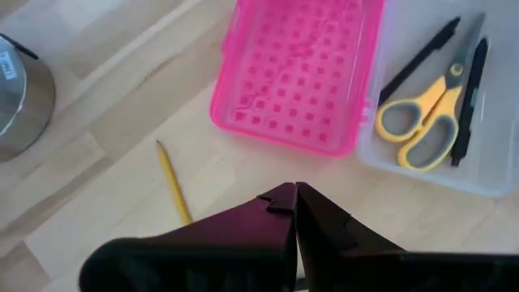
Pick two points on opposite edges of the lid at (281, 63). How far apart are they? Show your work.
True span: about 13.7 cm
Opposite edges: (222, 53), (369, 80)
Span in the image = sqrt((369 - 222)^2 + (80 - 53)^2) = 149 px
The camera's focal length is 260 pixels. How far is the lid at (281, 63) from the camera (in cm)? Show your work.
Distance from the camera = focal length * true span / span in the image = 260 * 13.7 / 149 = 23.9 cm
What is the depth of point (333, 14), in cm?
27.6
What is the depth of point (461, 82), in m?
0.262
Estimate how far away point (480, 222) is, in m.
0.243
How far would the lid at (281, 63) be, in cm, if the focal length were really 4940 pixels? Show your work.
Distance from the camera = focal length * true span / span in the image = 4940 * 13.7 / 149 = 454.2 cm
